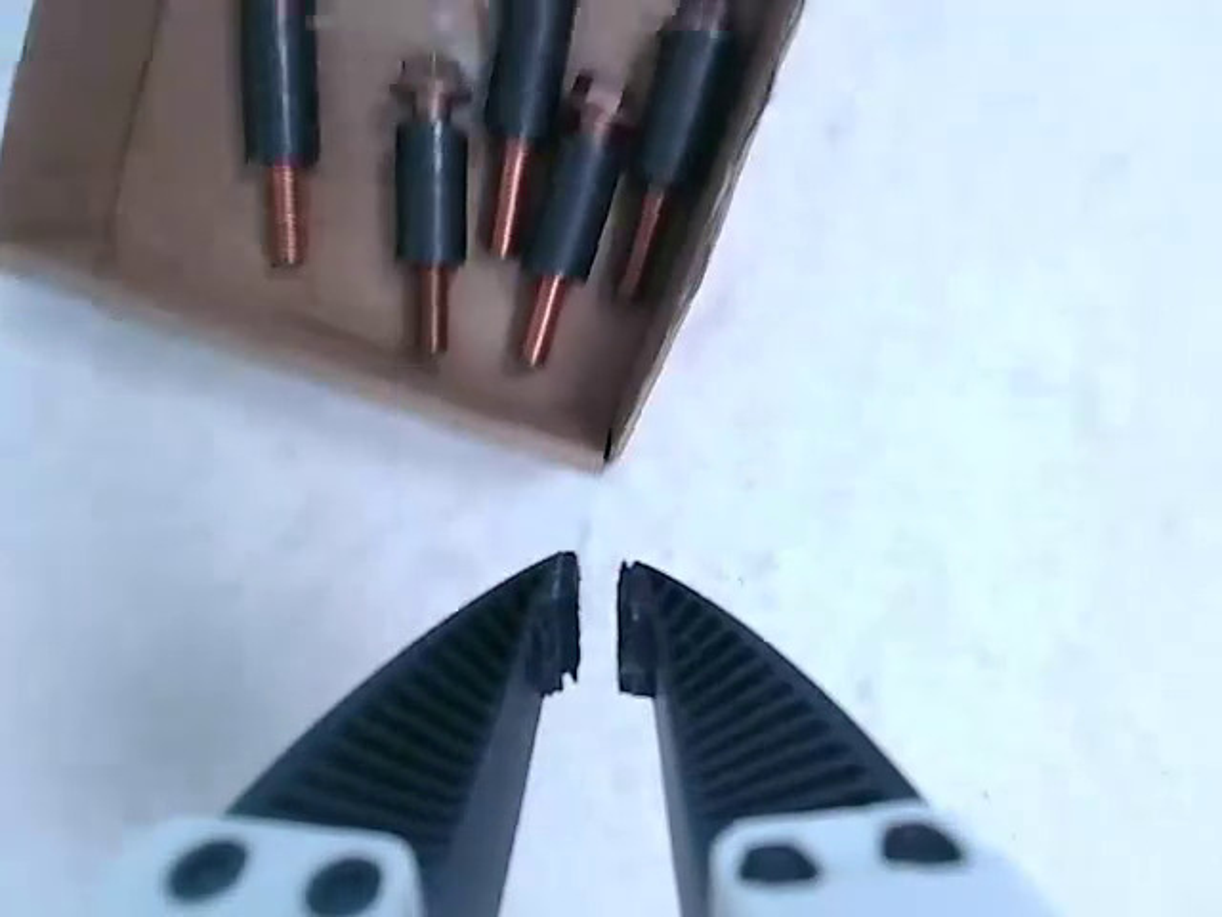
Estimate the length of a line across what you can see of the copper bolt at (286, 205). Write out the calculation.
Real size ~ 2.4 cm
Edges: (286, 165), (286, 266)
Size in the image = 266 - 165 = 101 px
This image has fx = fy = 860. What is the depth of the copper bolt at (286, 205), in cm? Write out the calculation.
Depth = focal length * real size / size in the image = 860 * 2.4 / 101 = 20.4 cm
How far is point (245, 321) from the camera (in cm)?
21.4
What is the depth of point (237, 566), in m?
0.245
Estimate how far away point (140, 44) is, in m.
0.214
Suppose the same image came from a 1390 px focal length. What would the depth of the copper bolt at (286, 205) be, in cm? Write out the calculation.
Depth = focal length * real size / size in the image = 1390 * 2.4 / 101 = 33.0 cm
